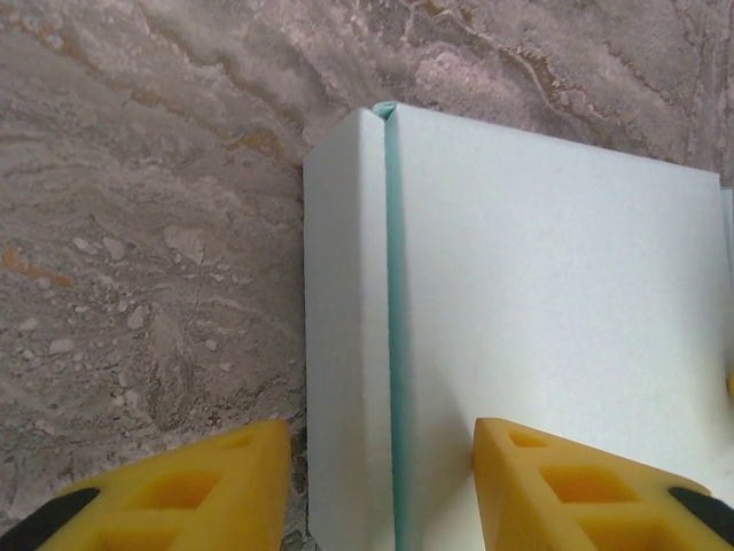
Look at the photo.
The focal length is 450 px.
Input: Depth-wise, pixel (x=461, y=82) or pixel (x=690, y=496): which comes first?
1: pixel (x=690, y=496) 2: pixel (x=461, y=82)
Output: 1
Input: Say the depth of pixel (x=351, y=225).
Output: 4 inches
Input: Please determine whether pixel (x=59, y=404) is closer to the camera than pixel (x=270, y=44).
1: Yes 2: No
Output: 1
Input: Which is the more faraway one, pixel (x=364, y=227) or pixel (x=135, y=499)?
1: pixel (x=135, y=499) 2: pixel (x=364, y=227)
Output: 2
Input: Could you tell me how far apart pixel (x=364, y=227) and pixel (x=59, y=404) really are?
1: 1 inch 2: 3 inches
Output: 2
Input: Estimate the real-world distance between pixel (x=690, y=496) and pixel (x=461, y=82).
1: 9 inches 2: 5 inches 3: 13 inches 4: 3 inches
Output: 2
